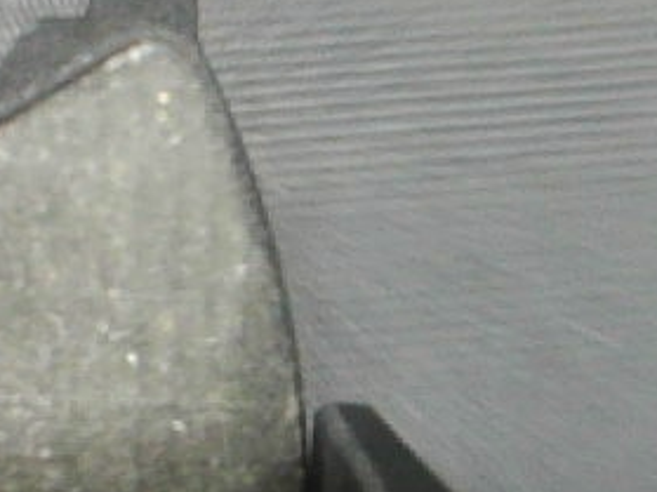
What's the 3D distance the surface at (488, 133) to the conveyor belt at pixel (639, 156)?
2.5 centimeters
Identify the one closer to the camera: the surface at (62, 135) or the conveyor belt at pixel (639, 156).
the surface at (62, 135)
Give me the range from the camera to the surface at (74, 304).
11.0 centimeters
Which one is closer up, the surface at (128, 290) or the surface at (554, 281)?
the surface at (128, 290)
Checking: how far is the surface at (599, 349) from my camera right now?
20.7 centimeters
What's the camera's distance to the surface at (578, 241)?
20.7 centimeters
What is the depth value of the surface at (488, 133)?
20.6 centimeters
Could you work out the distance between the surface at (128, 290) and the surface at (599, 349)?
11.6 centimeters
